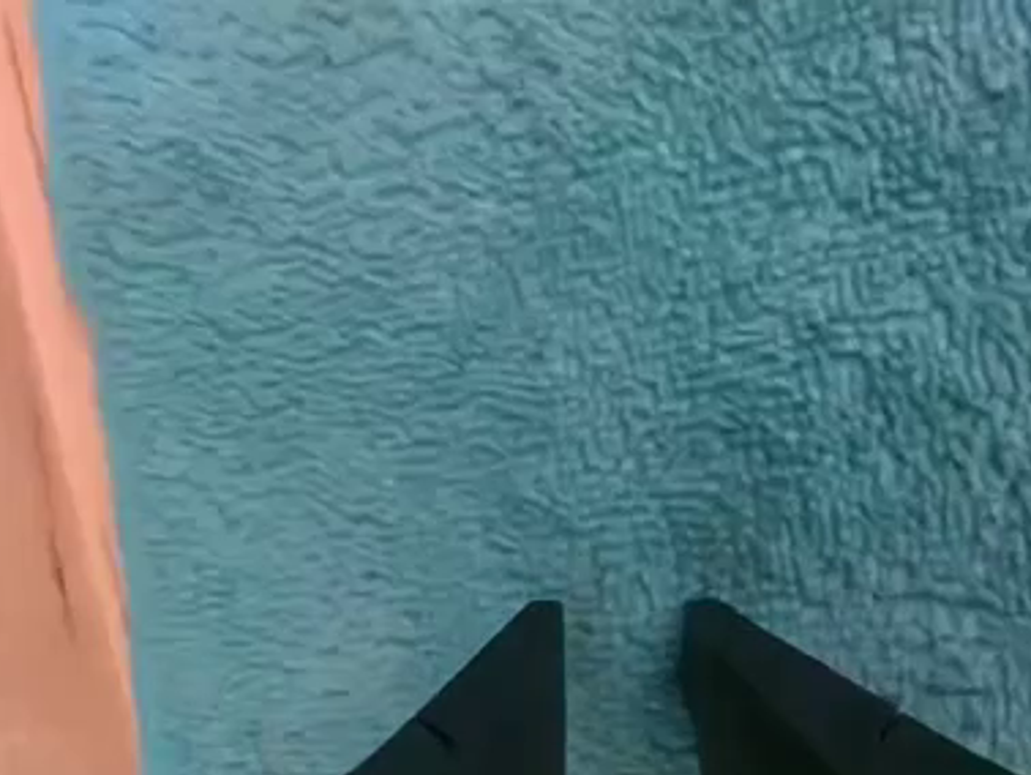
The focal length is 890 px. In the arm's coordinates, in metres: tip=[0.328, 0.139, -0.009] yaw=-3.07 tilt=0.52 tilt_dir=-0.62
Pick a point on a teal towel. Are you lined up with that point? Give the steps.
Teal towel: pixel (874, 315)
Spot straight below the gripper: (656, 634)
Gap right in the image ~ 0.025 m
Gap up in the image ~ 0.038 m
Image right, in the arm's axes = (cos(yaw), sin(yaw)) = (cos(-3.07), sin(-3.07)) = (-0.997, -0.072)
Image up, in the arm's axes = (-sin(yaw), cos(yaw)) = (0.072, -0.997)
Move = gap right * image right + gap up * image up = 0.025 * (-0.997, -0.072) + 0.038 * (0.072, -0.997) = (-0.022, -0.040) m
Target = tip + move = (0.328, 0.139) + (-0.022, -0.040) = (0.306, 0.099) m
Distance to move = sqrt((-0.022)**2 + (-0.040)**2) = 0.046 m
Lined up (within 0.02 m)? 0.046 >= 0.02, so no
